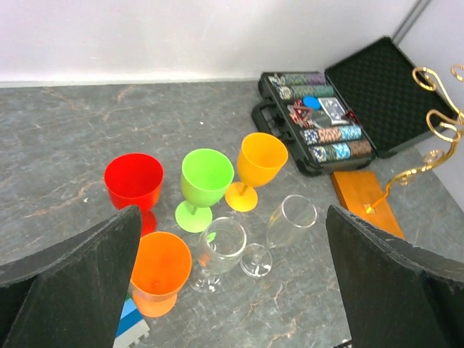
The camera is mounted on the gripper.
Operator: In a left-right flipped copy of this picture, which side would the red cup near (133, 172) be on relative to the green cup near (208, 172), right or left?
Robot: right
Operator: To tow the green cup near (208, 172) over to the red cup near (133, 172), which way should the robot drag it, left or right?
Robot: left
